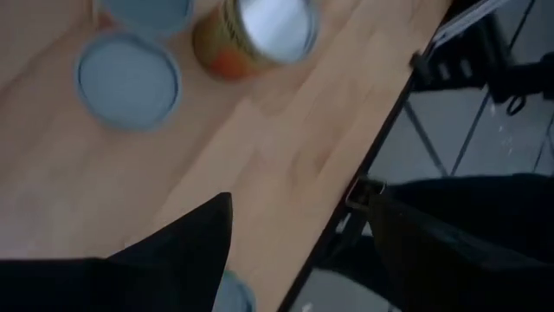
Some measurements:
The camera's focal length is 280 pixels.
Up or down in image to aim the jaws at the can @ 254,35	up
hand lateral shift for the can @ 254,35	26 mm left
measured depth of the can @ 254,35	185 mm
